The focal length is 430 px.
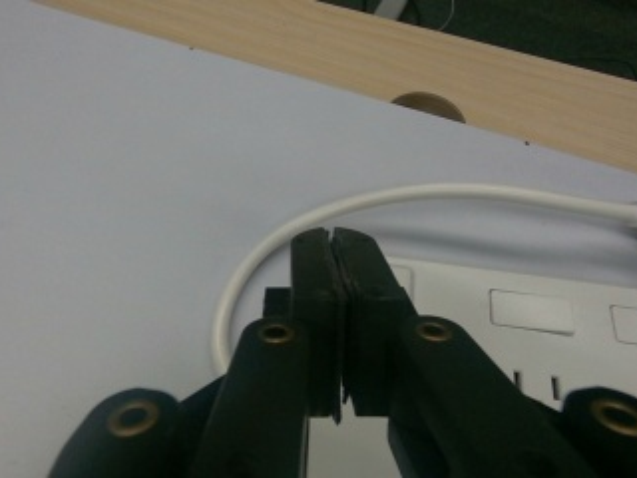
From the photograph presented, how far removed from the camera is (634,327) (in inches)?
6.46

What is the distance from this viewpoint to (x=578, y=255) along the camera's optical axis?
206mm

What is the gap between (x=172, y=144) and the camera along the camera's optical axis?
0.230 meters

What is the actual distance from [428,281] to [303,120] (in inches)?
4.69

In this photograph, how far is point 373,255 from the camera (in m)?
0.091

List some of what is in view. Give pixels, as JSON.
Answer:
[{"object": "white cable", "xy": [289, 234]}]

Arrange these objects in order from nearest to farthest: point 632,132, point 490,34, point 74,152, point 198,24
1. point 74,152
2. point 632,132
3. point 198,24
4. point 490,34

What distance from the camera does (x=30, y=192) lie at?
8.38 inches

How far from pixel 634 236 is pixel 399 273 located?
124 millimetres

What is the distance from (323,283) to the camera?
0.267 ft

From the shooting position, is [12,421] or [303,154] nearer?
[12,421]

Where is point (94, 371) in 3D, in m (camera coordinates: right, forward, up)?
(-0.093, 0.174, -0.055)

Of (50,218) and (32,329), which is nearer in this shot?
(32,329)

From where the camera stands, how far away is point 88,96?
24.5 centimetres

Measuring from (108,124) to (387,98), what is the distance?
17.0 cm

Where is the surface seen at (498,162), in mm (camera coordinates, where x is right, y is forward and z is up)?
(93, 229, 40)

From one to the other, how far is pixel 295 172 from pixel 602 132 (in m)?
0.193

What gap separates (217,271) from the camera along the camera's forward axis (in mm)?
196
